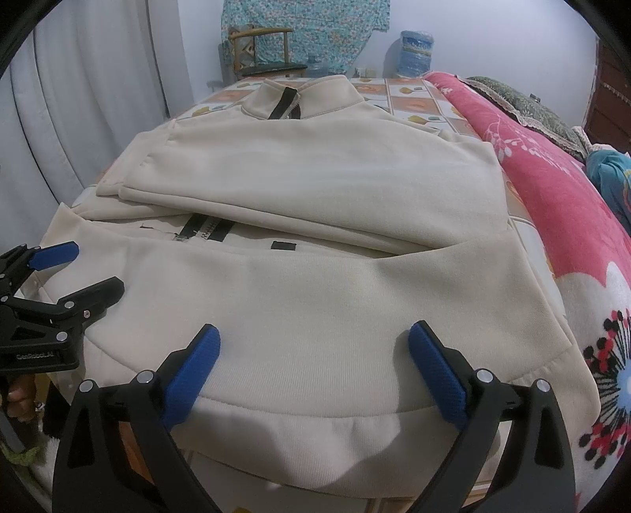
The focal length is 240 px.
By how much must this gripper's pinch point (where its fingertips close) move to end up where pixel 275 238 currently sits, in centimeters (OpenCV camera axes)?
(-2.5, -5.1, 2.7)

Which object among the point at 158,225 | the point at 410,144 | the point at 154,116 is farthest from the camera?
the point at 154,116

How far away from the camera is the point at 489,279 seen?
4.42 inches

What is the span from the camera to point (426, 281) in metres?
0.123

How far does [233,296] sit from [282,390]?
0.191ft

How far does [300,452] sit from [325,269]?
95mm

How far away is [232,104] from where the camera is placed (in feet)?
1.279

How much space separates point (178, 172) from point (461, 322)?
257 mm

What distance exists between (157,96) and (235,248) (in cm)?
196.4

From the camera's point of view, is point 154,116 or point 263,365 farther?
point 154,116

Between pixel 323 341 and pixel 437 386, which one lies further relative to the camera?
pixel 323 341

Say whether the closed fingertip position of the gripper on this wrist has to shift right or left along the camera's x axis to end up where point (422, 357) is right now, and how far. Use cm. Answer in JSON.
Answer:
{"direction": "right", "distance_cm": 4.6}

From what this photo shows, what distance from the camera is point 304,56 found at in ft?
4.649

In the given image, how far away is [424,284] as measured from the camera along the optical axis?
0.123 metres

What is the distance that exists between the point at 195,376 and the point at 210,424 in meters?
0.025

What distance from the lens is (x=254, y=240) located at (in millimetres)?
158

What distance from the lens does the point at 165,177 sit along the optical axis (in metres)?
0.192

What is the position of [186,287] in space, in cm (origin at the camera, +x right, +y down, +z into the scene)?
(-7.4, 1.6, 12.9)

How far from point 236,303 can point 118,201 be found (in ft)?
0.655

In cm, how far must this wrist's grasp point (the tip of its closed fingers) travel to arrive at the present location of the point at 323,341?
1.7

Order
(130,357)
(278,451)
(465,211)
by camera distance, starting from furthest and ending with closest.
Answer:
(465,211) → (130,357) → (278,451)

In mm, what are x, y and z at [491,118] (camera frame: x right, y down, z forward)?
(324, -258, 294)

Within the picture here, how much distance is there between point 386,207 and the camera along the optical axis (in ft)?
0.469

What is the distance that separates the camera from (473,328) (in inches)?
4.19

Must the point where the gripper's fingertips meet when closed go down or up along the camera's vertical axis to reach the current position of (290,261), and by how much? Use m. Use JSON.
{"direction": "up", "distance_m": 0.036}

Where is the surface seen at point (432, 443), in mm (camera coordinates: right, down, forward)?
(54, 82, 76)

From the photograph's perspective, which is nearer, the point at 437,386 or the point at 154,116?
the point at 437,386
